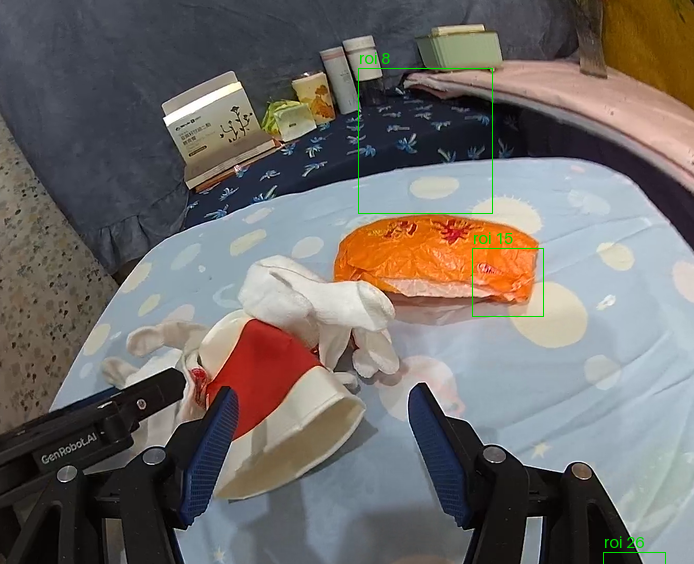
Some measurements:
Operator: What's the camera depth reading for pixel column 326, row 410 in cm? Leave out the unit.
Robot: 11.6
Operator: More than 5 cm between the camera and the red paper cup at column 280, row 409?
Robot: Yes.
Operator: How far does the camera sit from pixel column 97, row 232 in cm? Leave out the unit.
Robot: 64.4
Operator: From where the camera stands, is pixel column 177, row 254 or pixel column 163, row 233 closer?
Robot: pixel column 177, row 254
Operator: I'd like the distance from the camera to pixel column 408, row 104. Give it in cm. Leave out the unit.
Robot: 73.7
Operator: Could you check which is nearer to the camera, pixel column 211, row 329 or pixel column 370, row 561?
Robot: pixel column 370, row 561
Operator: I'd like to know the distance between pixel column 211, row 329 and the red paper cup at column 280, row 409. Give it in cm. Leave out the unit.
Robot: 6.6
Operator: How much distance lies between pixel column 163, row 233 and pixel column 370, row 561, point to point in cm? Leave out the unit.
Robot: 87.1
